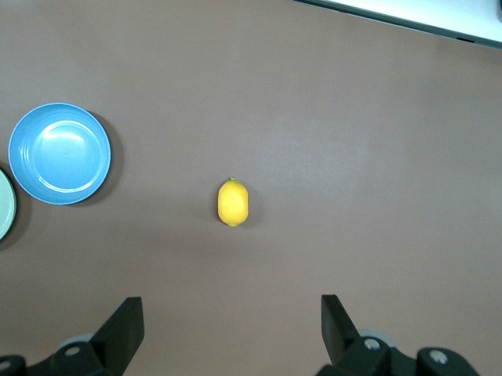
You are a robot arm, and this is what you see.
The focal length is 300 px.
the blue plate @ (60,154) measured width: 20 cm.
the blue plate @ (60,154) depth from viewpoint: 60 cm.
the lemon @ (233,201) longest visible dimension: 9 cm.
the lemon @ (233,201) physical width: 6 cm.
